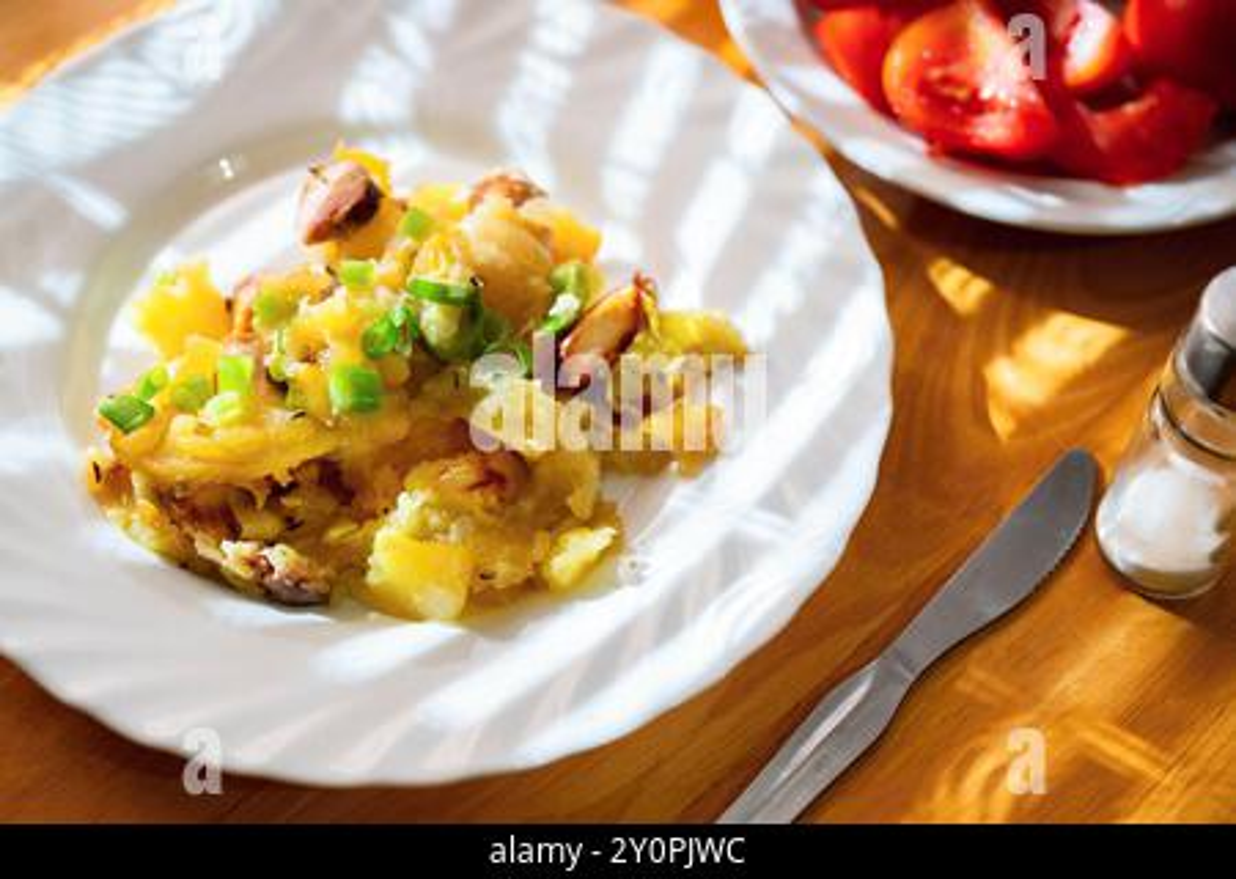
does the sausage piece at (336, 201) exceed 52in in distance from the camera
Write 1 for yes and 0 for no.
0

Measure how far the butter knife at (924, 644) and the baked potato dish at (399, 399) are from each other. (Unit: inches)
5.7in

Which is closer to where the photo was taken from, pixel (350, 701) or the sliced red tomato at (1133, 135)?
pixel (350, 701)

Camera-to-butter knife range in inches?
22.0in

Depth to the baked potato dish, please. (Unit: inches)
22.5in

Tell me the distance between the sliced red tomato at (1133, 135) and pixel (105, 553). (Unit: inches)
12.0in

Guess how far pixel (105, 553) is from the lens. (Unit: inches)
21.7in

